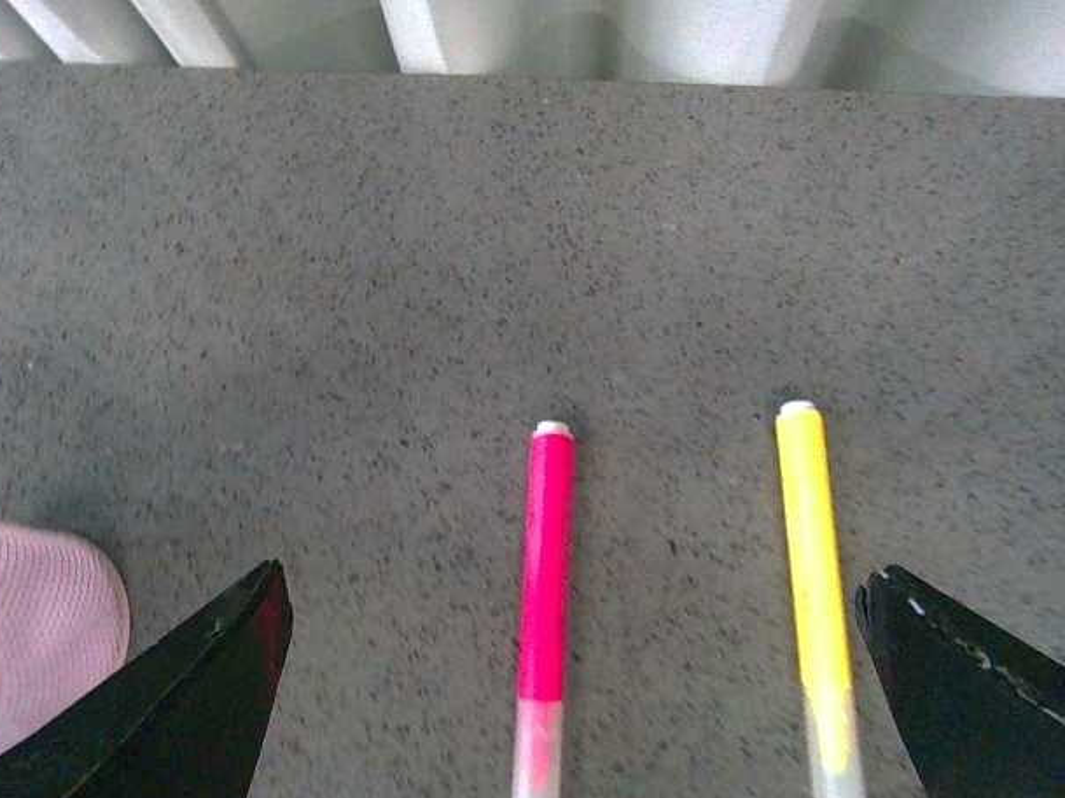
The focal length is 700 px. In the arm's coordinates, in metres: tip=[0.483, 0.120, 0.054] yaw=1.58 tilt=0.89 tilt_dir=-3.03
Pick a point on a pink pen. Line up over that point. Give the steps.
Pink pen: at (546, 595)
Going straight down, the gripper lands at: (580, 646)
Error right in the image ≈ -0.011 m
Error up in the image ≈ 0.016 m
Image right, in the arm's axes = (cos(yaw), sin(yaw)) = (cos(1.58), sin(1.58)) = (-0.009, 1.000)
Image up, in the arm's axes = (-sin(yaw), cos(yaw)) = (-1.000, -0.009)
Move = error right × image right + error up × image up = -0.011 × (-0.009, 1.000) + 0.016 × (-1.000, -0.009) = (-0.016, -0.011) m
New position = tip + move = (0.483, 0.120) + (-0.016, -0.011) = (0.467, 0.109) m
Distance to move = √((-0.016)² + (-0.011)²) = 0.019 m
Lined up before the move (within 0.02 m)? 0.019 < 0.02, so yes
